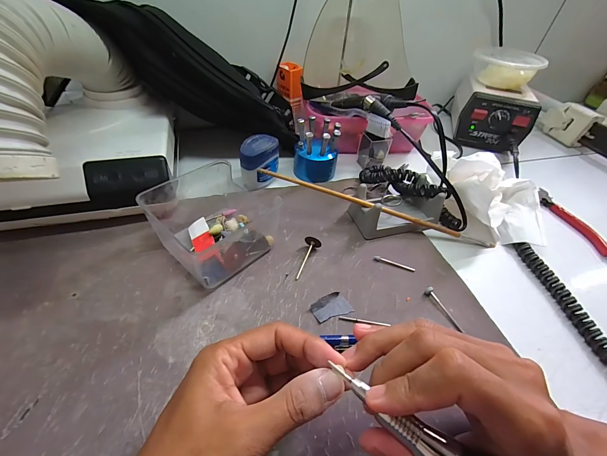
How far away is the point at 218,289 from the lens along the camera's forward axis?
10.50 inches

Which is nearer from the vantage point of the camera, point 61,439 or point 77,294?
point 61,439

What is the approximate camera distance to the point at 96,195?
28.4 centimetres

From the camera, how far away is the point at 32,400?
0.642 feet

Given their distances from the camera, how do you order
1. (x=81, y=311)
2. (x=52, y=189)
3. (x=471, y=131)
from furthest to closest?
(x=471, y=131) → (x=52, y=189) → (x=81, y=311)

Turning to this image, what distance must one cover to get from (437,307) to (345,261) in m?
0.095

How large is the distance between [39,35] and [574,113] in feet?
2.380

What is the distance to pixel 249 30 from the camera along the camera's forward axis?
1.480 feet

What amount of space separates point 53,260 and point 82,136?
0.136 meters

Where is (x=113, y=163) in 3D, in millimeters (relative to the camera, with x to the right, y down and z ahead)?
(-185, -63, 284)

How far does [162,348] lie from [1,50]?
226 mm

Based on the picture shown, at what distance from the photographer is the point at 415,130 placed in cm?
44.4

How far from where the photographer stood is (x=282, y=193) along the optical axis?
372mm

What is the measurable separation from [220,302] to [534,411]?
0.713 ft

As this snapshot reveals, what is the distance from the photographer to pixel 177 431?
137 mm

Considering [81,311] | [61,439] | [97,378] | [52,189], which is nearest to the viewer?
[61,439]

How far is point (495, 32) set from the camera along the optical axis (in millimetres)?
514

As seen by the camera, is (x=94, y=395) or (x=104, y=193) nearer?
(x=94, y=395)

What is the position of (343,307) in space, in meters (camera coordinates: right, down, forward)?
(0.036, 0.072, 0.262)

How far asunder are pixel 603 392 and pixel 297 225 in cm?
29.7

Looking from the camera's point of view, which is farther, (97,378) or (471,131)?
(471,131)

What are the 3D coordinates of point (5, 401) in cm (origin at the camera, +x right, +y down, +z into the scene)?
(-19.9, 11.6, 19.4)

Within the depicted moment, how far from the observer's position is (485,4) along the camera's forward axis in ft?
1.530
